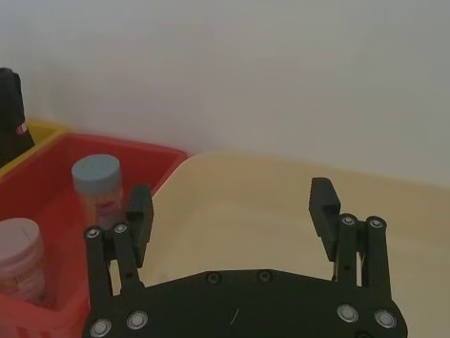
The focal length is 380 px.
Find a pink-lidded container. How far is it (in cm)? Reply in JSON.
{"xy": [8, 250], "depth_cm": 29.0}
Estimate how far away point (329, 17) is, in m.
0.350
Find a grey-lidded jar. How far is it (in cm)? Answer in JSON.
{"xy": [96, 174], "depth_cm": 38.4}
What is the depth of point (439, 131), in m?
0.357
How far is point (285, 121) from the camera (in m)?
0.412
